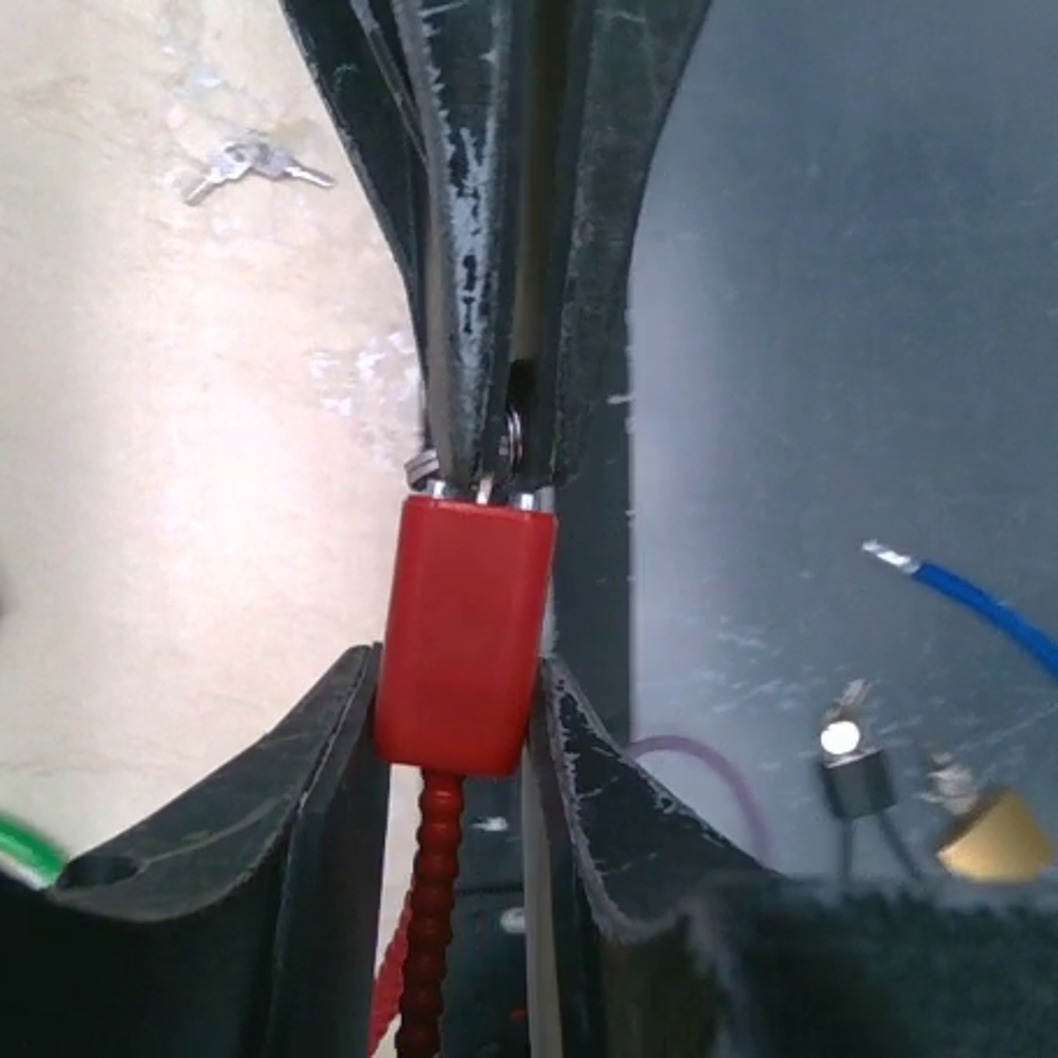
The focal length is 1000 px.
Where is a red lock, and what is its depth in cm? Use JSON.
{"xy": [472, 560], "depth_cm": 11.0}
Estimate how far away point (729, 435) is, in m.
0.548
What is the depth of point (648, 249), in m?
0.549
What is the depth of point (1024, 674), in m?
0.567
